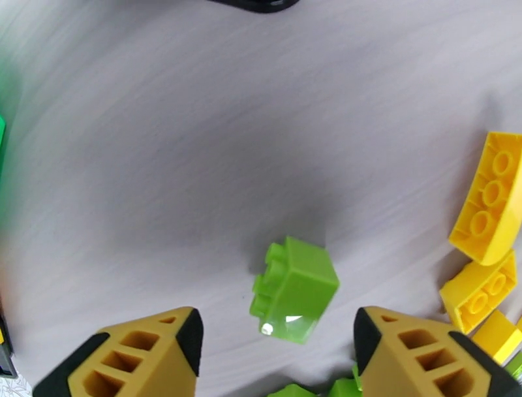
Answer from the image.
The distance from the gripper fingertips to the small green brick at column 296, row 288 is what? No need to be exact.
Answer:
2 centimetres.
